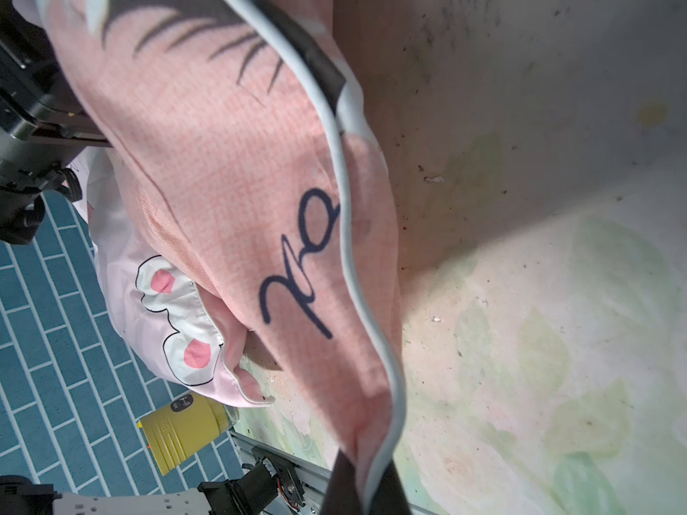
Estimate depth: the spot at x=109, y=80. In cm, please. 8.8
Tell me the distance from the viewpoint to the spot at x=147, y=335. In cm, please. 34.9
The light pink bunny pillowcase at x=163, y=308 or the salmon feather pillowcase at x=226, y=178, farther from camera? light pink bunny pillowcase
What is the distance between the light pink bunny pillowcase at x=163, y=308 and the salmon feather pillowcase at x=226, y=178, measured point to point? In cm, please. 31.2
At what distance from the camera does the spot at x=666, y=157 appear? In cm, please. 9.2
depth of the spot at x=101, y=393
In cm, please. 66.8
